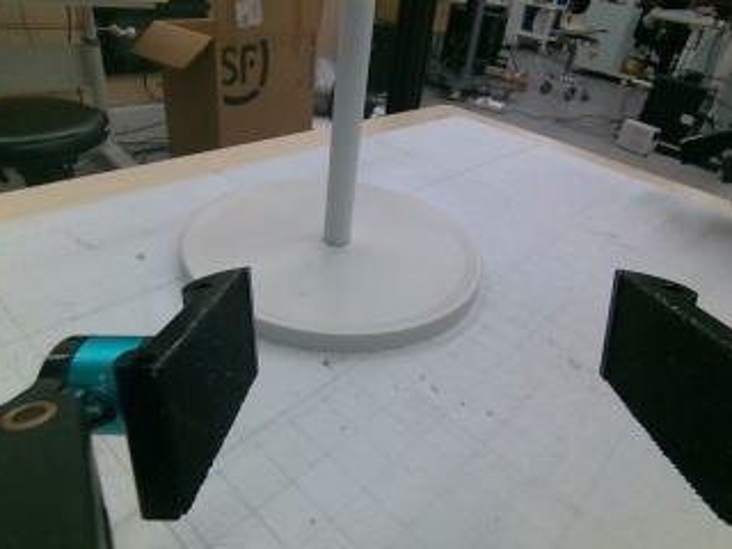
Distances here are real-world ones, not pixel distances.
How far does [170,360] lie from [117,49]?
9.086 ft

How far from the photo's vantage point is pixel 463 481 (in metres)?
0.21

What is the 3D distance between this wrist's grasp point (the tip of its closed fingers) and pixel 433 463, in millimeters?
134

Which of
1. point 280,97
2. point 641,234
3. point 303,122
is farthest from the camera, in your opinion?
point 303,122

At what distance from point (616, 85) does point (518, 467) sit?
17.634ft

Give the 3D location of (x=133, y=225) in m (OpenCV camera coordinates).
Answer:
(-0.166, -0.035, 0.360)

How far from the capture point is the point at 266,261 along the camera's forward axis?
321 mm

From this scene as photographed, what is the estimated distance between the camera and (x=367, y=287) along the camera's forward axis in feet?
1.02

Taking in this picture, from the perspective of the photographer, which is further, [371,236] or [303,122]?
[303,122]

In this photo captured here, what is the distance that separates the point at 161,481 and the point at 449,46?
14.107 ft

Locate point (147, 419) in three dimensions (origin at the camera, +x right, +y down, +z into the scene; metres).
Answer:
(-0.030, 0.020, 0.069)

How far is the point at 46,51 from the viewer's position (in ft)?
5.42

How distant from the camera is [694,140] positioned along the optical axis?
48.0 centimetres

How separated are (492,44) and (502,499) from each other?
4.46 metres

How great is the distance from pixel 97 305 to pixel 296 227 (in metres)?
0.14

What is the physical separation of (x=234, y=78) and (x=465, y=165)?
1.38 metres

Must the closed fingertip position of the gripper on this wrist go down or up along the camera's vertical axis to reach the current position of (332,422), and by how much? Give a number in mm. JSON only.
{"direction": "down", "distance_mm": 62}

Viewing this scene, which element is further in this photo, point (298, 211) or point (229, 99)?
point (229, 99)

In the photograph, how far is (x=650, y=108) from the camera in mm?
2949

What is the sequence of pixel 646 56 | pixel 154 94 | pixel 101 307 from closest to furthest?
pixel 101 307 → pixel 154 94 → pixel 646 56

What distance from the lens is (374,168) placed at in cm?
50.9

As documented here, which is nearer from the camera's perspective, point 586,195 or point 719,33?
point 586,195

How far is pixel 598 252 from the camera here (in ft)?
1.35

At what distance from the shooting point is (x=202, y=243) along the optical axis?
330 mm

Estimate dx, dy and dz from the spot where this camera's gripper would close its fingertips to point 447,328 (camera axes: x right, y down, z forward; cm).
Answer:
(3.6, 2.5, 18.9)

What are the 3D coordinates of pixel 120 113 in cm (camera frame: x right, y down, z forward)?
(-117.7, -77.4, 240.8)

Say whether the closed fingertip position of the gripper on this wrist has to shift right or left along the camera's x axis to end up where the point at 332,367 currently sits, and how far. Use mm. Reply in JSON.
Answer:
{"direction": "left", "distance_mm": 31}
